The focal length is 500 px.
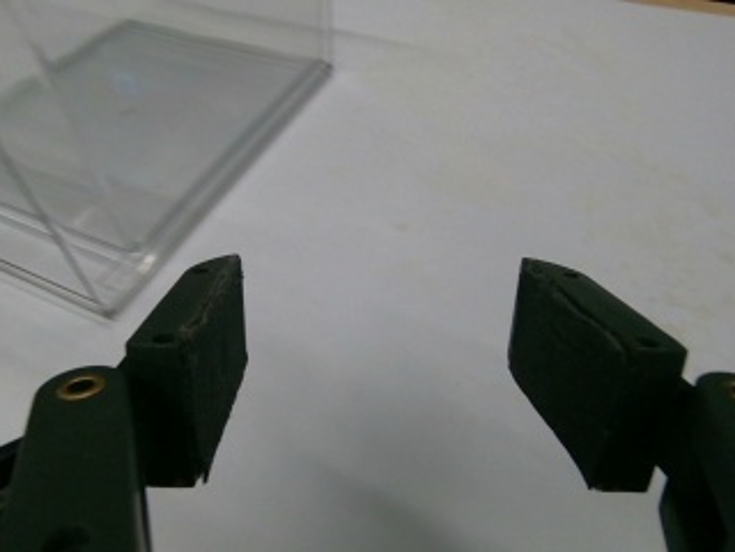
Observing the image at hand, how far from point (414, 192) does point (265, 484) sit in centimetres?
14.6

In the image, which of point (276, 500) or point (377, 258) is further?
point (377, 258)

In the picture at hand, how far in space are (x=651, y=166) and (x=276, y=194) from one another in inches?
7.38

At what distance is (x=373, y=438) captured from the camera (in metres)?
0.165

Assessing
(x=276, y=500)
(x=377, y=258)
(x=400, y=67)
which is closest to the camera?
(x=276, y=500)

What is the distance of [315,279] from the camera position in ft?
0.672

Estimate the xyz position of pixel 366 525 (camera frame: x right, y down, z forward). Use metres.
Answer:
(-0.001, 0.074, 0.148)

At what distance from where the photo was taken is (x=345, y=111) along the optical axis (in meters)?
0.278

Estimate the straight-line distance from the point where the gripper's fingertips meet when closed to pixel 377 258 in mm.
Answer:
102

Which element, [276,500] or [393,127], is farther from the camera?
[393,127]

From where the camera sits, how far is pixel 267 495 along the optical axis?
149mm

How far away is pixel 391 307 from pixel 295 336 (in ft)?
0.131

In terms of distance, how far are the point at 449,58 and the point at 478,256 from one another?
6.42 inches

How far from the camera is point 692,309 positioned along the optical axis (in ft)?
0.667

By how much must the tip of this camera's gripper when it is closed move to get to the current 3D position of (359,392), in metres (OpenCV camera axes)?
(-0.005, 0.034, 0.062)

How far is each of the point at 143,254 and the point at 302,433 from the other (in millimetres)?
107

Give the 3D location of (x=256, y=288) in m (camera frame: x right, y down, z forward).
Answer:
(-0.045, 0.005, 0.200)

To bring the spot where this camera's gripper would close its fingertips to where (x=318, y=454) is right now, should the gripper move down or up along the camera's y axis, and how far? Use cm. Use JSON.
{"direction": "down", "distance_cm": 5.1}

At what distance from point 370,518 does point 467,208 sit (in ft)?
0.466

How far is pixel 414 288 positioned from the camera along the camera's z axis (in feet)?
0.672

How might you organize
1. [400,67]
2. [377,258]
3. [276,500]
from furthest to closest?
[400,67] → [377,258] → [276,500]

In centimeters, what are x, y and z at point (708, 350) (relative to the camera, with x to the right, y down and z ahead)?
(12.6, 2.8, 19.1)

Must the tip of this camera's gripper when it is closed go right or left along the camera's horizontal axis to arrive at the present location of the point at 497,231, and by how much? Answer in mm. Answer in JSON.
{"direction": "right", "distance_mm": 56}

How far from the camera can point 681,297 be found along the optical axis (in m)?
0.207

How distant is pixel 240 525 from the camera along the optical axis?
0.144 meters

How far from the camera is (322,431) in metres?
0.164
